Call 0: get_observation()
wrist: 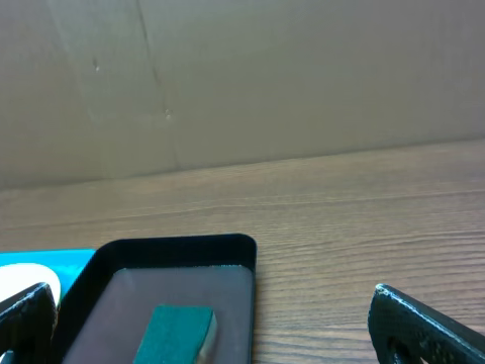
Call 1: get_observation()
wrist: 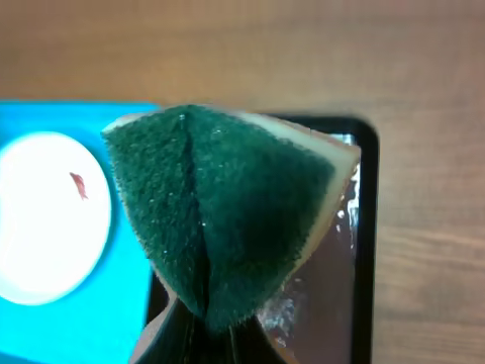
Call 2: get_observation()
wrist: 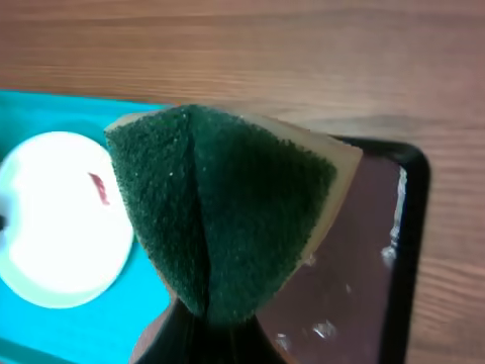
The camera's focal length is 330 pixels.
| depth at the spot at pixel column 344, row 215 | 0.31 m |
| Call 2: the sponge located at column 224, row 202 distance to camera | 0.07 m |
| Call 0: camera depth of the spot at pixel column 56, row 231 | 0.50 m |
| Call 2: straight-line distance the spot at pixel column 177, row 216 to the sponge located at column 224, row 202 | 0.01 m |
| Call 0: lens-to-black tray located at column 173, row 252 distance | 0.38 m |
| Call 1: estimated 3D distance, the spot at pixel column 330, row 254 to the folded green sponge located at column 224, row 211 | 0.26 m |
